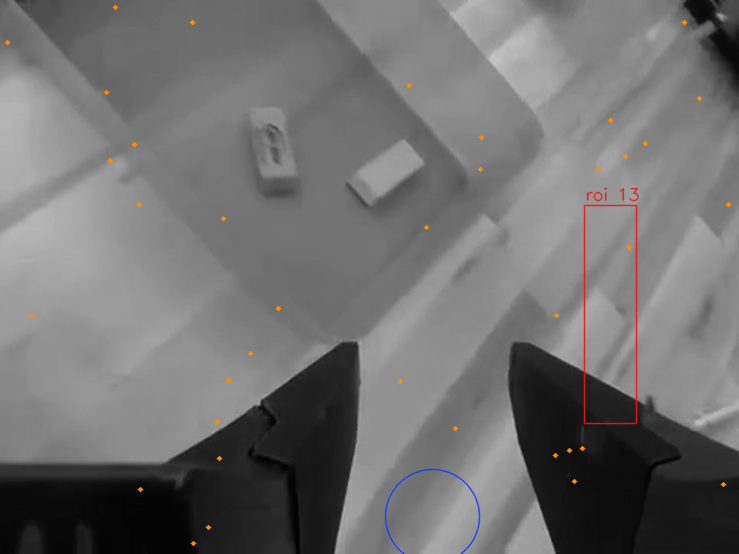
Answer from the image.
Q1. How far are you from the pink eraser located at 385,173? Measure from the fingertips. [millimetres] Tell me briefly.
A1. Estimated at 226 mm.

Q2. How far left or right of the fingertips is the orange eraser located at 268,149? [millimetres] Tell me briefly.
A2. Approximately 86 mm to the left.

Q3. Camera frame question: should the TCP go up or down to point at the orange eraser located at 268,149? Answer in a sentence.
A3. Nudge it up.

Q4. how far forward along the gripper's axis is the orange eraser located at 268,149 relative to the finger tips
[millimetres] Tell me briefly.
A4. About 202 mm, forward only.

